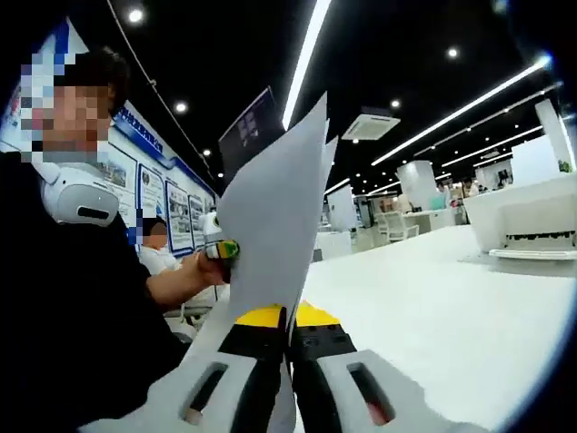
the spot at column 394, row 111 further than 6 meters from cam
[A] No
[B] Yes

[A] No

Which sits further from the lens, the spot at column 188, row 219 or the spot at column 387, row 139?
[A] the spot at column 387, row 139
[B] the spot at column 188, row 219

[A] the spot at column 387, row 139

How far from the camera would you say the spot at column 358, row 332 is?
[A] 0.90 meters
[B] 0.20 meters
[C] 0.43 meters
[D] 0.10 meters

[B] 0.20 meters

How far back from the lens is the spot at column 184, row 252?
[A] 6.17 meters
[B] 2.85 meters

[B] 2.85 meters

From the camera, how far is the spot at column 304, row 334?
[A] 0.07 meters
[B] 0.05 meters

[A] 0.07 meters

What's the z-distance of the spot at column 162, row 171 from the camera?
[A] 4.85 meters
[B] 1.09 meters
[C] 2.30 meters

[C] 2.30 meters

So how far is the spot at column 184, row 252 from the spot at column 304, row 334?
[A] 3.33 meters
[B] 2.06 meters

[A] 3.33 meters

